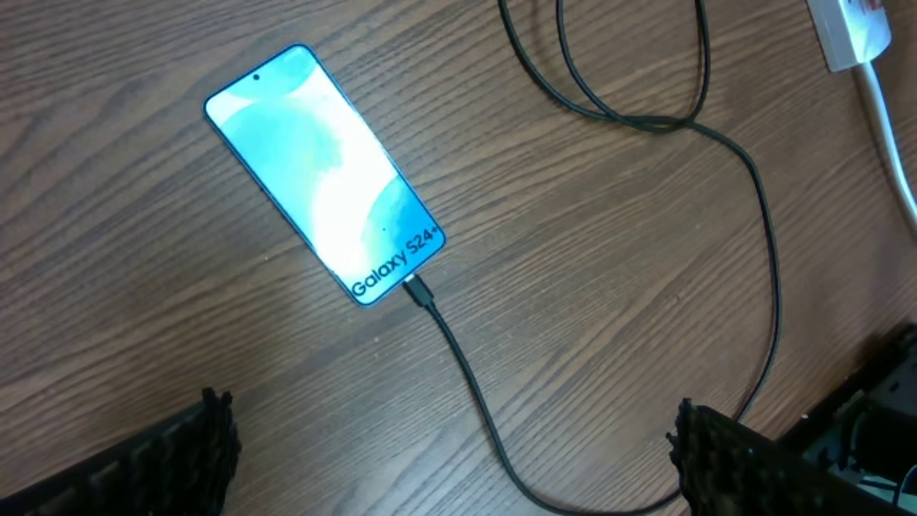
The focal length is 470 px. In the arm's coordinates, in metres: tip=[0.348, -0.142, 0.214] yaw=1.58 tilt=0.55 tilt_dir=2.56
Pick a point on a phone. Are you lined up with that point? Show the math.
Phone: pixel (323, 171)
Where the gripper would land: (348, 306)
Offset right in the image ≈ -0.016 m
Offset up in the image ≈ 0.086 m
Image right, in the arm's axes = (cos(yaw), sin(yaw)) = (cos(1.58), sin(1.58)) = (-0.009, 1.000)
Image up, in the arm's axes = (-sin(yaw), cos(yaw)) = (-1.000, -0.009)
Move = offset right · image right + offset up · image up = -0.016 · (-0.009, 1.000) + 0.086 · (-1.000, -0.009) = (-0.086, -0.017) m
Target = tip + move = (0.348, -0.142) + (-0.086, -0.017) = (0.262, -0.159) m
Length of the move = √((-0.086)² + (-0.017)²) = 0.088 m
Lined up (within 0.02 m)? 0.088 ≥ 0.02, so no
